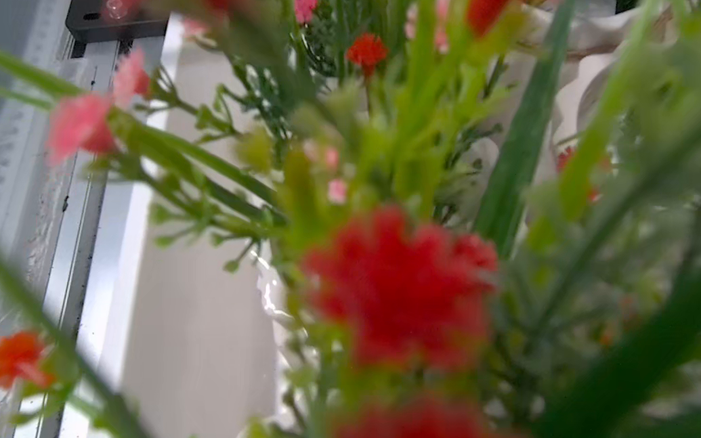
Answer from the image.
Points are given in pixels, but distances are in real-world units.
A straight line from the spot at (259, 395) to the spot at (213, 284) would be 4.7 cm long.
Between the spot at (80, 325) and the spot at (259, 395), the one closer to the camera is the spot at (259, 395).
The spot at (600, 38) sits 17.1 cm from the camera.
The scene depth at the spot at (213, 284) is 17.9 cm.
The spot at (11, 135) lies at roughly 28.4 cm from the camera.
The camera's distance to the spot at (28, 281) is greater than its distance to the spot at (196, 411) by 8.0 cm.
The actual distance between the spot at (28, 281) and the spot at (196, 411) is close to 13.5 cm.
